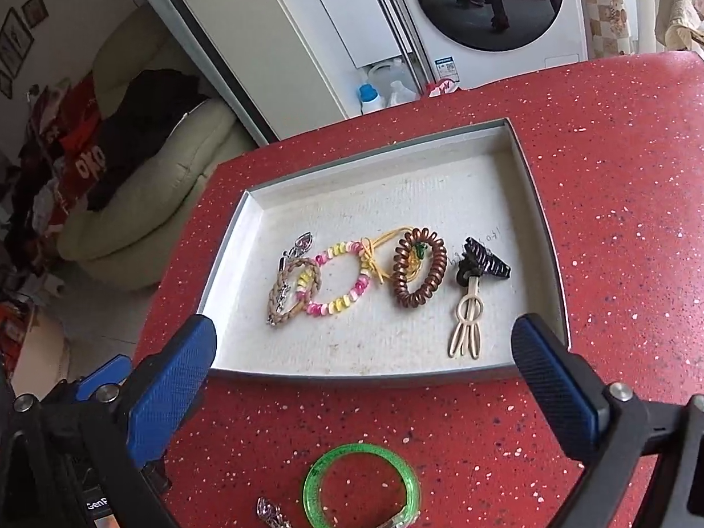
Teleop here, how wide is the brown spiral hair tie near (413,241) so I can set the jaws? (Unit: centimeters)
Somewhere near 3.9 cm.
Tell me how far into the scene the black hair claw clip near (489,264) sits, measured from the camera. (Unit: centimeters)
Looks like 22.6 cm.
